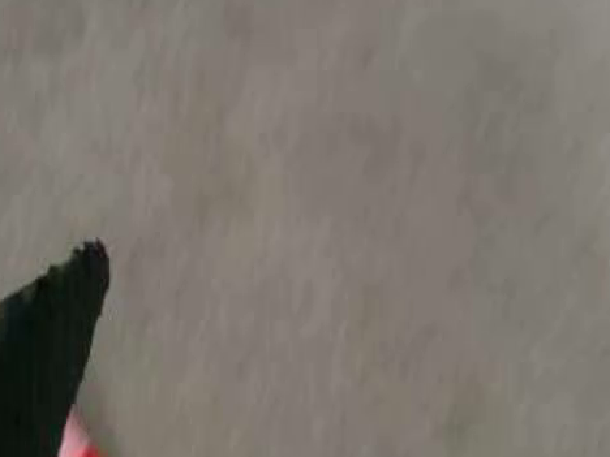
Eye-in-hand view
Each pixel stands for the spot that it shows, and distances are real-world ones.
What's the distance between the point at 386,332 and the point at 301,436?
0.076m.

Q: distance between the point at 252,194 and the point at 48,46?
0.153m.

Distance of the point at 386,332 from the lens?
0.411m.

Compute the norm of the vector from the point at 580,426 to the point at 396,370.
0.130m.

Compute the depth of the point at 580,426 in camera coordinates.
0.416m.

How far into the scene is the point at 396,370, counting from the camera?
0.404m.

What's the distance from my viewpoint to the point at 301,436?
0.381m.

